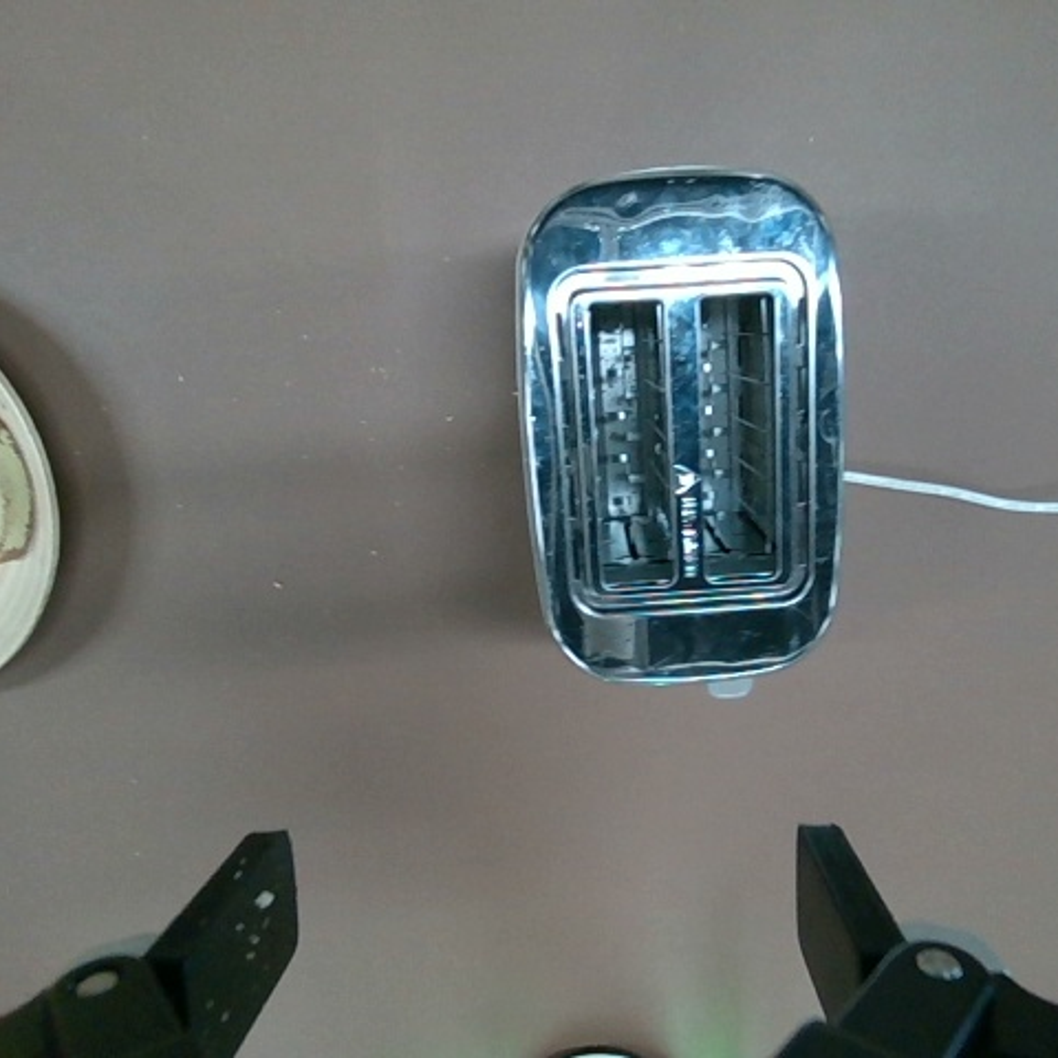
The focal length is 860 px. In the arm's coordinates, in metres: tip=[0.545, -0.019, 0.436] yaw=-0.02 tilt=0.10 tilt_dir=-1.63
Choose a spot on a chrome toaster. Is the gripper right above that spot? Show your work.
Chrome toaster: at (679, 486)
Going straight down, the gripper lands at: (577, 536)
Error right in the image ≈ 0.051 m
Error up in the image ≈ 0.025 m
Image right, in the arm's axes = (cos(yaw), sin(yaw)) = (cos(-0.02), sin(-0.02)) = (1.000, -0.020)
Image up, in the arm's axes = (-sin(yaw), cos(yaw)) = (0.020, 1.000)
Move = error right · image right + error up · image up = 0.051 · (1.000, -0.020) + 0.025 · (0.020, 1.000) = (0.051, 0.024) m
New position = tip + move = (0.545, -0.019) + (0.051, 0.024) = (0.596, 0.005) m
Length of the move = √(0.051² + 0.024²) = 0.056 m
Lined up (within 0.02 m)? 0.056 ≥ 0.02, so no
